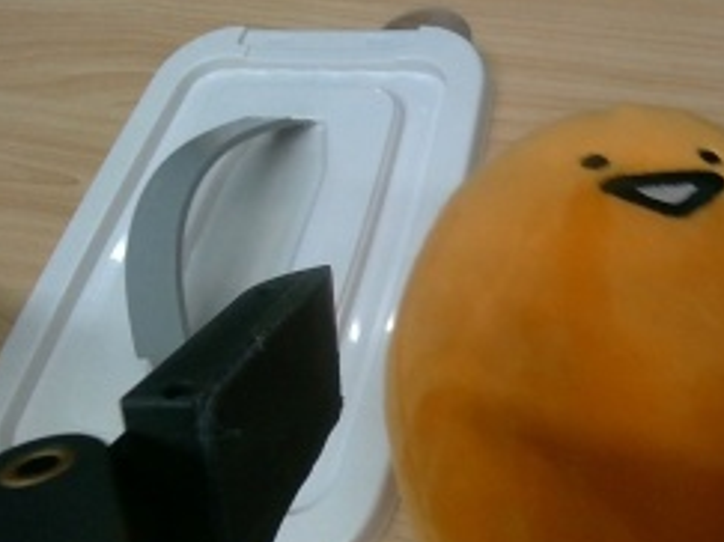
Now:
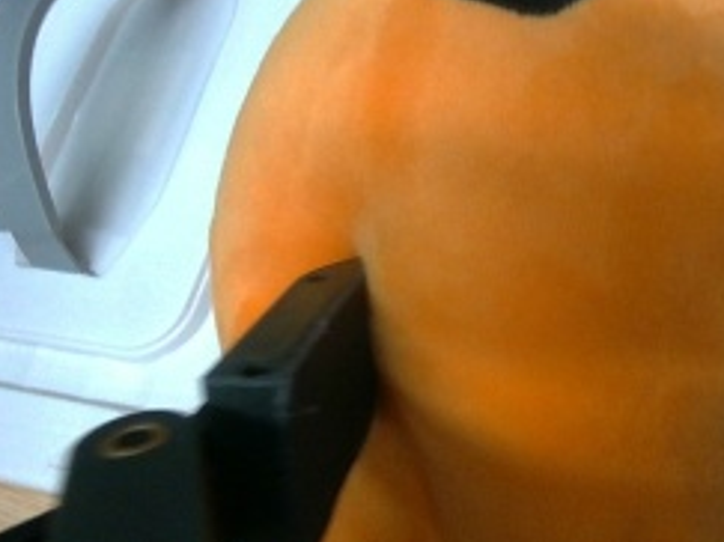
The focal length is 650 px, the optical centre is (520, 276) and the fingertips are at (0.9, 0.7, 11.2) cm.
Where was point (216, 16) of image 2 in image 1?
[307, 176]
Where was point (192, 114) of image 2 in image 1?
[291, 257]
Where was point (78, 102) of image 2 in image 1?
[194, 242]
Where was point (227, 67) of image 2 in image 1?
[321, 219]
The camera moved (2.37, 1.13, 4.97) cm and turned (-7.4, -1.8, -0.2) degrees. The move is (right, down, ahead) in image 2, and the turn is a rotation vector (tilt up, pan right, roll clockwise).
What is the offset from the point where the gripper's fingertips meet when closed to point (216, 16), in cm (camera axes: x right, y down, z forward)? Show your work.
Same point in image 1: (307, 176)
Lens distortion: small
Corrected for the turn = (307, 176) rotated by (7.4, 1.8, 0.2) degrees = (324, 89)
Disparity in x = 324 − 216 = 108 px
Pixels from centre = 324 − 520 = -196 px
Depth = (focal length × move right − pixels from centre × move ahead) ÷ disparity = (650 × 2.37 − (-196) × 4.97) ÷ 108 = (1540.5 − (-974.12)) ÷ 108 = 2514.62 ÷ 108 = 23.3 cm
Right of the camera ≈ -11.0 cm
Down from the camera ≈ -9.4 cm
Offset = (right, down, depth) − fingertips = (-11.0, -9.4, 23.3) − (0.9, 0.7, 11.2) = (-11.9, -10.1, 12.1) cm
Between the fingers? no
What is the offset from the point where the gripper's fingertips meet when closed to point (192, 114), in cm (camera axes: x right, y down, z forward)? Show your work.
Same point in image 1: (291, 257)
Lens distortion: small
Corrected for the turn = (291, 257) rotated by (7.4, 1.8, 0.2) degrees = (311, 172)
Disparity in x = 311 − 192 = 119 px
Pixels from centre = 311 − 520 = -209 px
Depth = (focal length × move right − pixels from centre × move ahead) ÷ disparity = (650 × 2.37 − (-209) × 4.97) ÷ 119 = (1540.5 − (-1038.73)) ÷ 119 = 2579.23 ÷ 119 = 21.7 cm
Right of the camera = (x − centre x) × depth ÷ focal length = (192 − 520) × 21.7 ÷ 650 = -11.0 cm
Down from the camera = (y − centre y) × depth ÷ focal length = (114 − 276) × 21.7 ÷ 650 = -5.4 cm
Offset = (right, down, depth) − fingertips = (-11.0, -5.4, 21.7) − (0.9, 0.7, 11.2) = (-11.9, -6.1, 10.5) cm
Between the fingers? no
